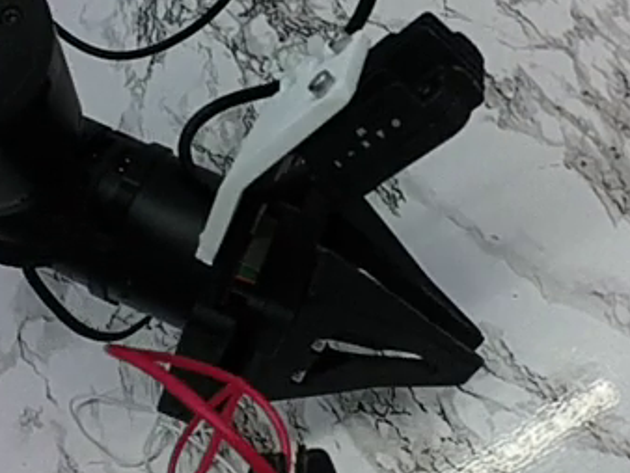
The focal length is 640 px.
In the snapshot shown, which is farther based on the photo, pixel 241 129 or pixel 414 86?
pixel 241 129

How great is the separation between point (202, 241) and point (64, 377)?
0.20 m

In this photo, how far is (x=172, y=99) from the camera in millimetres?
413

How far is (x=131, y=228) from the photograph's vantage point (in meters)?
0.20

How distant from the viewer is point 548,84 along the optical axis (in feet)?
1.20

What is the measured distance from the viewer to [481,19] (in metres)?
0.40

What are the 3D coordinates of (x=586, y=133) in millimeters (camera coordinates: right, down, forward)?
(157, -56, 347)

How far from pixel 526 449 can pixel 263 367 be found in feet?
0.49

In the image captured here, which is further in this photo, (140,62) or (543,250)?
(140,62)

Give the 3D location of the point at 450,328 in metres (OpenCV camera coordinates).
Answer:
(0.050, 0.035, 0.234)

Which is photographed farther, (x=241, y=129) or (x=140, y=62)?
(x=140, y=62)

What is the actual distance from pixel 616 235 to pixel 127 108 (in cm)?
31.6

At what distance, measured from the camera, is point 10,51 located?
13.5 centimetres

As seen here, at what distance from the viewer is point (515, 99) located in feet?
1.20

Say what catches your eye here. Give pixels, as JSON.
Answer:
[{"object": "red cable", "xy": [211, 406]}]

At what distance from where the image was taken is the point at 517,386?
0.30 m

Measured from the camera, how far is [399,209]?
0.35 metres

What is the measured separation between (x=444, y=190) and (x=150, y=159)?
19.0 cm
